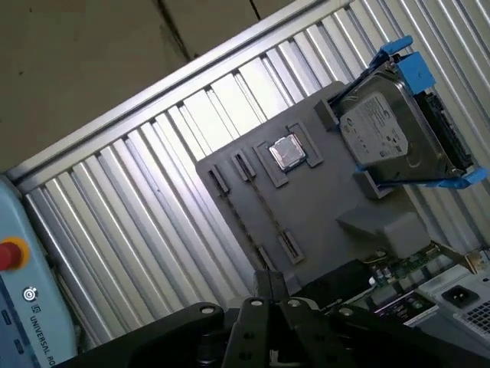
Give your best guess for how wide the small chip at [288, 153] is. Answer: The width across the small chip at [288, 153] works out to 3.5 cm.
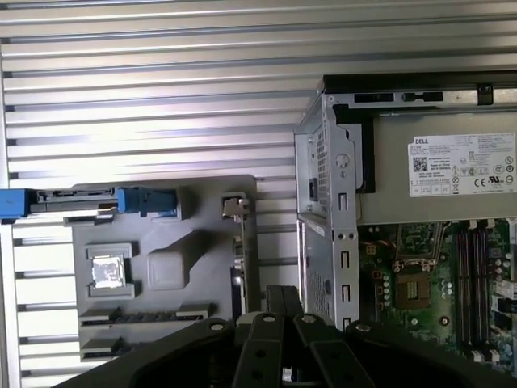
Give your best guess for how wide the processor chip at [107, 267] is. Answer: The width across the processor chip at [107, 267] works out to 3.6 cm.
